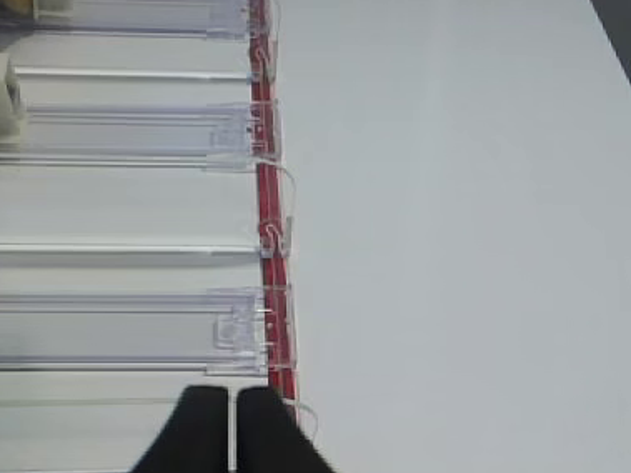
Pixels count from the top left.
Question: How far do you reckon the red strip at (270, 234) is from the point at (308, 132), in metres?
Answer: About 0.072 metres, straight-line.

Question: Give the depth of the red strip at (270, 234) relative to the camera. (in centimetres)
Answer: It's about 37.5 centimetres away.

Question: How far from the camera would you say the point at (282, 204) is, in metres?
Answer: Maybe 0.388 metres.

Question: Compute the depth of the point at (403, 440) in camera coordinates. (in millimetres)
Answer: I'd estimate 318 millimetres.

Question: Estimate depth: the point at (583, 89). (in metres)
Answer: Approximately 0.468 metres.

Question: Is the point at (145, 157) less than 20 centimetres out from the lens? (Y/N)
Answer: N.

